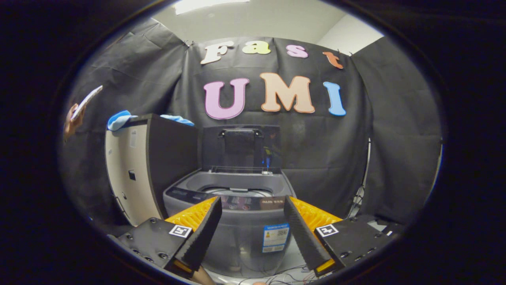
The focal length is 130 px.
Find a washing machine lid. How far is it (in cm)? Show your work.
Location: (241, 147)
Opposite edges: (202, 148), (280, 149)
Size in pixels = √((280 - 202)² + (149 - 148)²) = 78 px
Actual size ≈ 40.2 cm
Depth = focal length · actual size / size in pixels = 130 · 40.2 / 78 = 67.0 cm
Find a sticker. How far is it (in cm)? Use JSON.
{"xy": [276, 232], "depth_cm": 26.7}
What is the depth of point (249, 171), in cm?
62.5
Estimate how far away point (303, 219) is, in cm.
9.0
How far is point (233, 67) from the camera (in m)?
0.750
